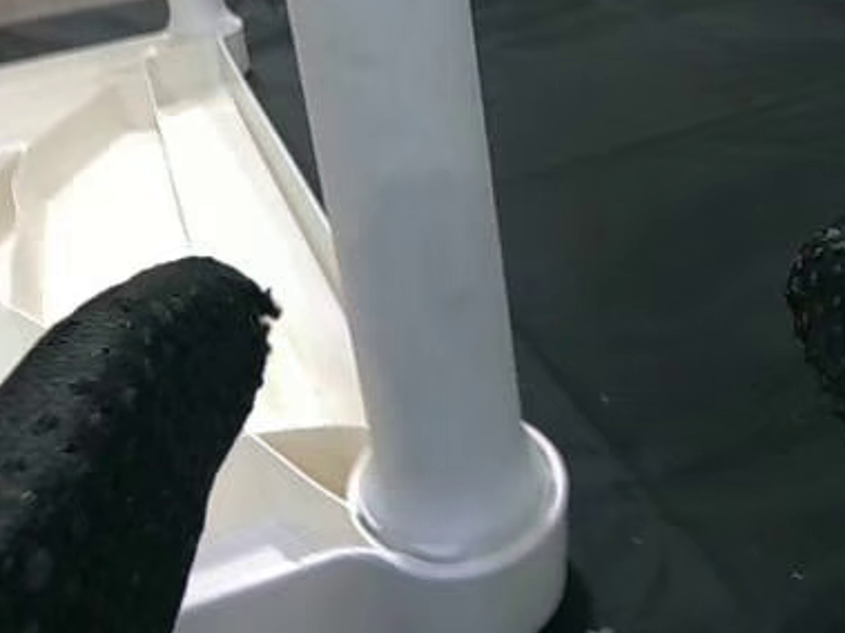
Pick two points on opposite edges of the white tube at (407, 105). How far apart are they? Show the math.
Physical span ≈ 3.5 cm
Endpoints: (311, 120), (479, 95)
Span in the image = sqrt((479 - 311)^2 + (120 - 95)^2) = 170 px
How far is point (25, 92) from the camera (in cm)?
60.2
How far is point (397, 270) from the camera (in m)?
0.20
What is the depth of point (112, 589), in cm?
6.6
